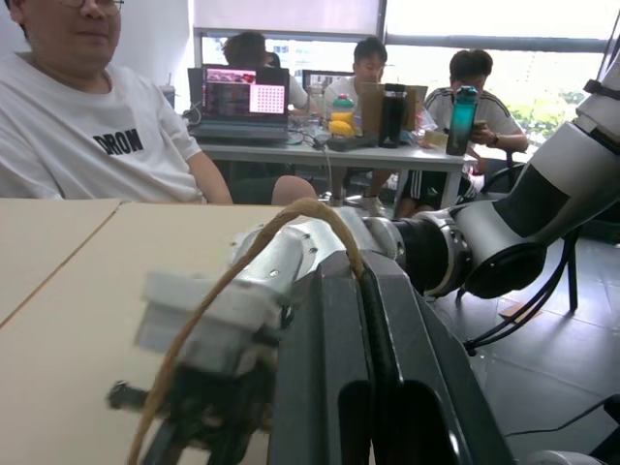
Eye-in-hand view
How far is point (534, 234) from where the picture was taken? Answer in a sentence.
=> Point (534, 234) appears at a camera distance of 30.8 cm.
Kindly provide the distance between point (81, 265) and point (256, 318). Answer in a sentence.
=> Measured in 3D, the distance from point (81, 265) to point (256, 318) is 40.6 cm.
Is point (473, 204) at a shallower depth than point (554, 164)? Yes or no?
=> no
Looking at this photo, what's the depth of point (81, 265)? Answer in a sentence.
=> Point (81, 265) sits 46.7 cm from the camera.
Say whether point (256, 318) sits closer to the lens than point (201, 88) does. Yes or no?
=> yes
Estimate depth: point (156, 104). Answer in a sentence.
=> From the lens, point (156, 104) is about 93.3 cm away.
